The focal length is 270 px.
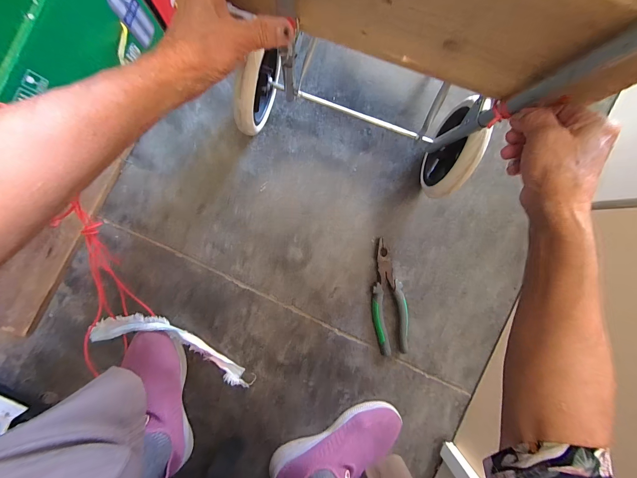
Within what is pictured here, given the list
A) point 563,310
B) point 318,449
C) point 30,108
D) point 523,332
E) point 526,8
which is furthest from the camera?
point 318,449

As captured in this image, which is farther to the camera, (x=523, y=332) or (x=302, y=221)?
(x=302, y=221)

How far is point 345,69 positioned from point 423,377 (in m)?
0.580

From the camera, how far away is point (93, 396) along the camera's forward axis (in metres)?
0.247

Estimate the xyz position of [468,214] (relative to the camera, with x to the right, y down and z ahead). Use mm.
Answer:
(279, -46, 504)

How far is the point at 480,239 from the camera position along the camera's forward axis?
1.667 feet

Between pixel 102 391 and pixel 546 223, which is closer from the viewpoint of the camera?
pixel 546 223

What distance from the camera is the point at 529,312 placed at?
248 mm

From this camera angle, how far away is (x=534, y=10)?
18.2 centimetres

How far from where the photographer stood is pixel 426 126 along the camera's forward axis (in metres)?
0.399

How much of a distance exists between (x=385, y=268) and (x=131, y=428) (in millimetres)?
399

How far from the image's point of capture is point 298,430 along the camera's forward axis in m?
0.489

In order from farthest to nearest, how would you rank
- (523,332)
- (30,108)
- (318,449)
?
(318,449)
(523,332)
(30,108)

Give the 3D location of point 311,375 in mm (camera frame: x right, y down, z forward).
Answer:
(-14, 247, 488)

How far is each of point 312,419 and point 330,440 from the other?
0.164ft

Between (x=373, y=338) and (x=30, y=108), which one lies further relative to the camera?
(x=373, y=338)

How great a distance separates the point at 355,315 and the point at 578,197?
355 mm

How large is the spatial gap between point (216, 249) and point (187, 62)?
1.006 ft

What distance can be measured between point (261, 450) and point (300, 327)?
0.231 m

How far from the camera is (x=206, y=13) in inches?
8.44

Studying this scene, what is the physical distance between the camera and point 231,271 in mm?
466

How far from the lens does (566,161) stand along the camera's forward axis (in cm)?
21.9

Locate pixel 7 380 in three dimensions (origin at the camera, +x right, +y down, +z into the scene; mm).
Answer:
(-505, 230, 438)
